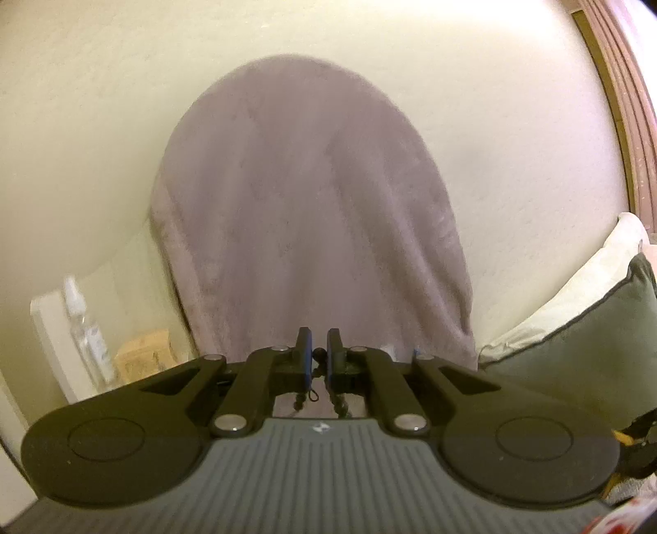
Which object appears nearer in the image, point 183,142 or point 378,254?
point 183,142

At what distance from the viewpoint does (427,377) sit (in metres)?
0.080

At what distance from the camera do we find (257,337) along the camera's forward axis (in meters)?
0.349

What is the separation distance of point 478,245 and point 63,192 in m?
0.690

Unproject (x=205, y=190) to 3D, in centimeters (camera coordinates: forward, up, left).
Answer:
(30.3, 7.6, 12.4)

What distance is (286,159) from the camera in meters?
0.339

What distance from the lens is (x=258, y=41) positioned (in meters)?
0.339

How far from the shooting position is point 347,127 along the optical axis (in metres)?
0.369

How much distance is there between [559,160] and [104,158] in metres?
1.049

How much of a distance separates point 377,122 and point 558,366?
46.8 centimetres

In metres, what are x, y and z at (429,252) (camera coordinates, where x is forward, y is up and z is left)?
(0.445, 0.015, -0.161)

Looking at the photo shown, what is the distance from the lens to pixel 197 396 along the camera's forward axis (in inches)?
2.76

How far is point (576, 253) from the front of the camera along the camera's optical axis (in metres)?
0.738

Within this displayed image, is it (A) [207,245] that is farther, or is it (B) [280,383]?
(A) [207,245]

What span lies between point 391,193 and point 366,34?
28.2 cm

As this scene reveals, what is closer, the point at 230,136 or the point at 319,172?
the point at 230,136

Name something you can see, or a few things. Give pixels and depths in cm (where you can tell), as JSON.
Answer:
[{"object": "dark bead necklace", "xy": [318, 352]}, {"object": "mauve towel", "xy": [311, 205], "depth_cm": 35.7}]

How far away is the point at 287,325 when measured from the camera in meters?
0.363
